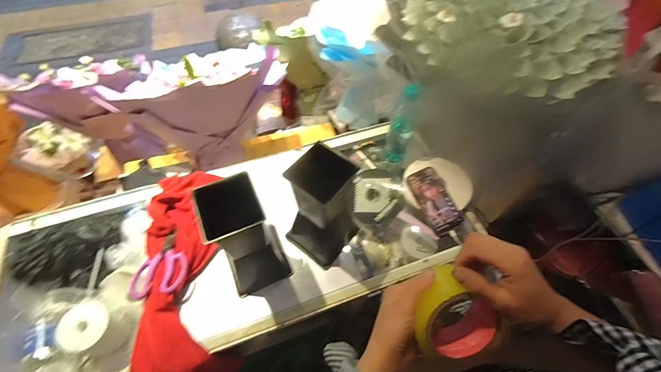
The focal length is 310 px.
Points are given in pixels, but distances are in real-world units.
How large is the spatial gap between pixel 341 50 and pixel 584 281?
990 millimetres

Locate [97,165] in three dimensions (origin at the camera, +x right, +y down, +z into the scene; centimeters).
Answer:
(-138.0, -11.9, 183.2)

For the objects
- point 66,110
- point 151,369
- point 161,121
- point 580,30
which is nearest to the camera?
point 151,369

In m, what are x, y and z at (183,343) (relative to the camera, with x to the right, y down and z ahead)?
(-0.258, 0.275, 0.540)

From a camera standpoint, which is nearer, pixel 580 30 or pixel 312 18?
pixel 580 30

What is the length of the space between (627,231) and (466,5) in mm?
640

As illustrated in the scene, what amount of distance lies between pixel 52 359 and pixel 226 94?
72.8cm

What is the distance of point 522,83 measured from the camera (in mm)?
543

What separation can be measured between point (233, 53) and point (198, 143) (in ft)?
1.849

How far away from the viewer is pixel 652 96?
0.584m

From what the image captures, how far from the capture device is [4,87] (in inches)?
43.19

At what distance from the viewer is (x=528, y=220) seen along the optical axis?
0.935 meters

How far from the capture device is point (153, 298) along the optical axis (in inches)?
22.16

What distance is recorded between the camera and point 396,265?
787mm

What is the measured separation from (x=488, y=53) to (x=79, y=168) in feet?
7.575

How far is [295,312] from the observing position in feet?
1.906

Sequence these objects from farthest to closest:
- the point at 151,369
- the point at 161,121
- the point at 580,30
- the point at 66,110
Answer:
the point at 66,110 → the point at 161,121 → the point at 580,30 → the point at 151,369

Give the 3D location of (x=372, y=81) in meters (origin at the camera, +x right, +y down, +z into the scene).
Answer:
(0.147, -0.363, 1.075)

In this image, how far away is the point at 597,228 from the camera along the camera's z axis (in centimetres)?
76.5

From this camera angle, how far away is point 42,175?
1406 millimetres

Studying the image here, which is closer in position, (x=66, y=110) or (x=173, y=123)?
(x=173, y=123)

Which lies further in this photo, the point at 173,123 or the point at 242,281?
the point at 173,123

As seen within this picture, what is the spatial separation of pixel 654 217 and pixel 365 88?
85.7cm
